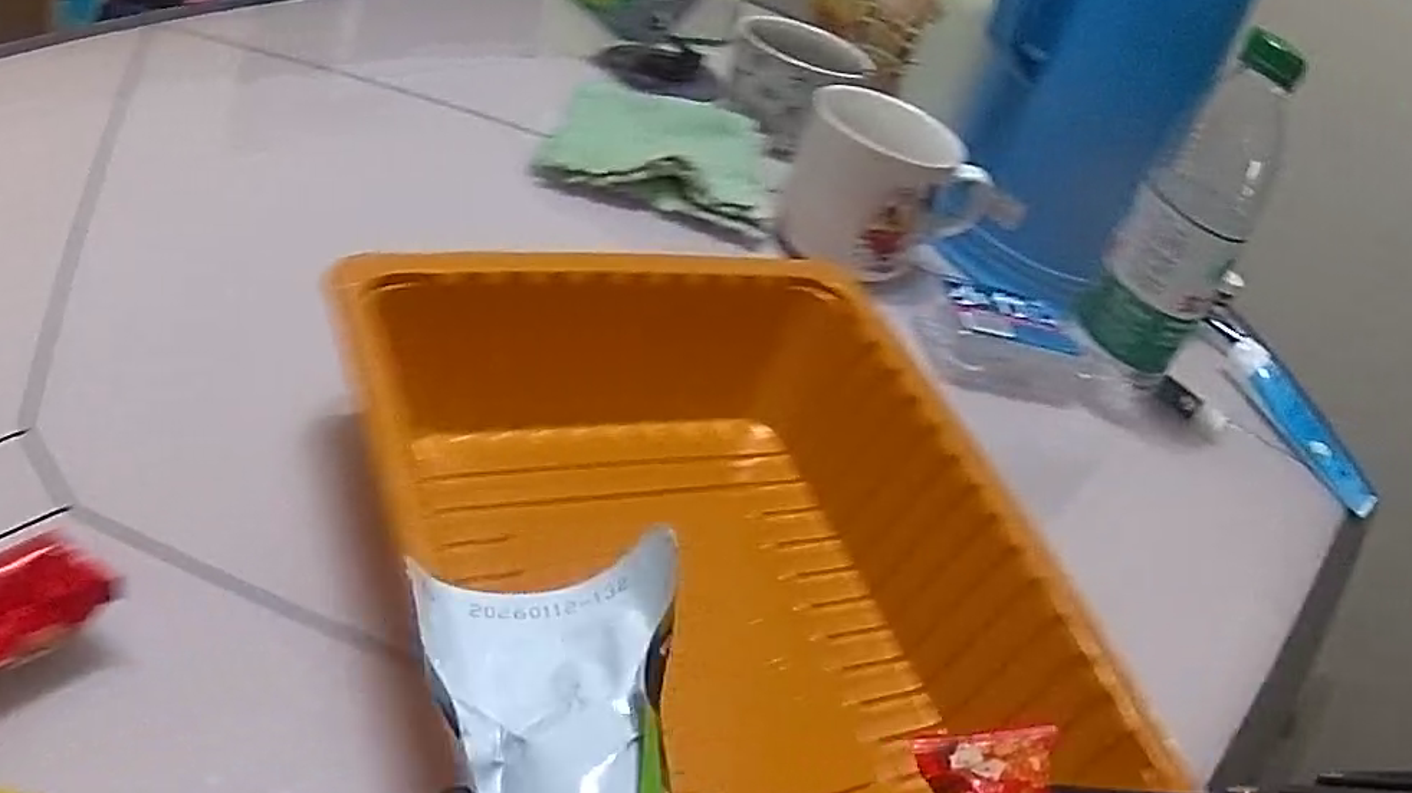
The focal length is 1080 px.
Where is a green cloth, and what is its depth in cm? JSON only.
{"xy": [659, 150], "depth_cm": 55.6}
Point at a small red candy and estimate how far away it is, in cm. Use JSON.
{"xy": [36, 591], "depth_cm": 28.5}
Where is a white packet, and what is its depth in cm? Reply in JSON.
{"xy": [547, 688], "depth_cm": 16.2}
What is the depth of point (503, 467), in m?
0.400
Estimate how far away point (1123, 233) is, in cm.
48.8
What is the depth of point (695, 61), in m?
0.696
